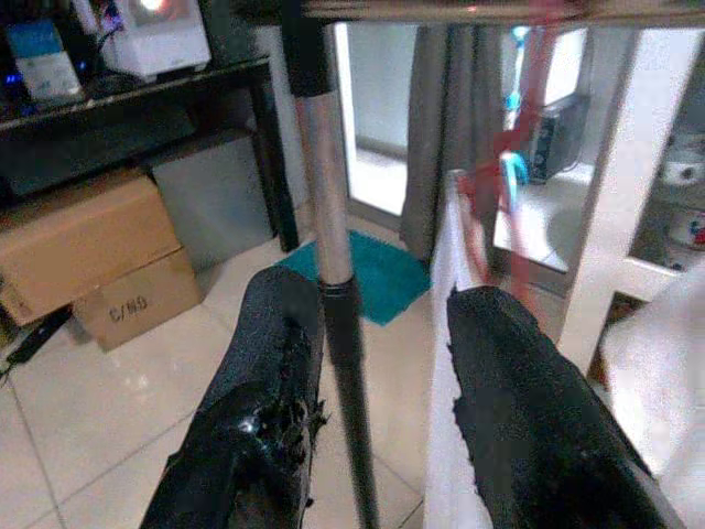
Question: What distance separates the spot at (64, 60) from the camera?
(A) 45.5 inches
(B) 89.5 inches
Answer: A

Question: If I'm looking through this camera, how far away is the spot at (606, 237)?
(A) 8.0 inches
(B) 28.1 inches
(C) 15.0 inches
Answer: B

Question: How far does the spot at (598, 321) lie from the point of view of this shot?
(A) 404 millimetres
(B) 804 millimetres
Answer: B

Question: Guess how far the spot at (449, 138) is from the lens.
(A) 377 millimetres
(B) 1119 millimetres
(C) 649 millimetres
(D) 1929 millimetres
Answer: B

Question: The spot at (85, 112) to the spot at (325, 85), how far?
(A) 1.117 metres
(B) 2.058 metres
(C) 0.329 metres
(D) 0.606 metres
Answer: A

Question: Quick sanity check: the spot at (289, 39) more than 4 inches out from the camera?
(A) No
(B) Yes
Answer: B

